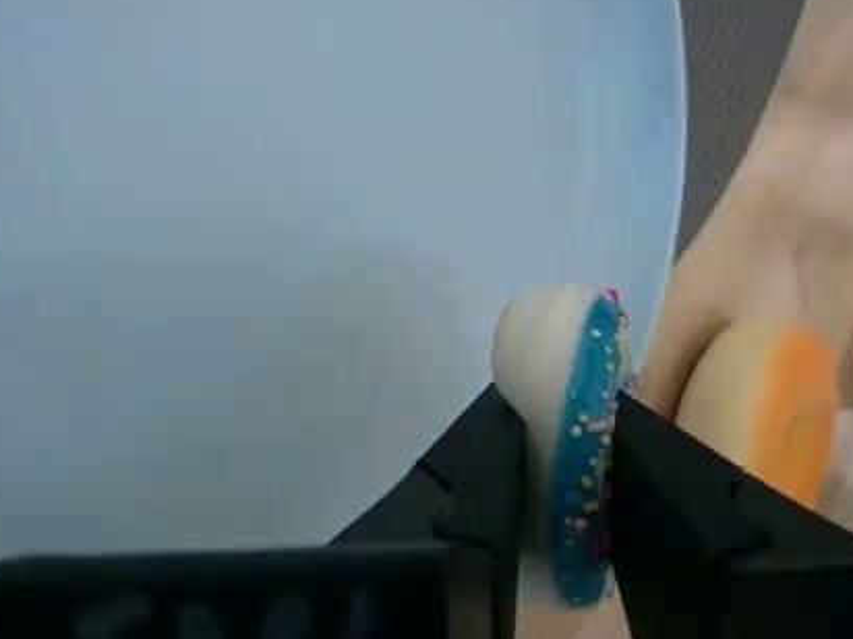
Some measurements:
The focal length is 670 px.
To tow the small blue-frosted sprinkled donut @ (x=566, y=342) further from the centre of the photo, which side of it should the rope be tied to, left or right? right
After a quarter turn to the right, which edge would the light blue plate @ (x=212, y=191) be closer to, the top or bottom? top
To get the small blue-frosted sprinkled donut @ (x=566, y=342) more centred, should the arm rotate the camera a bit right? yes
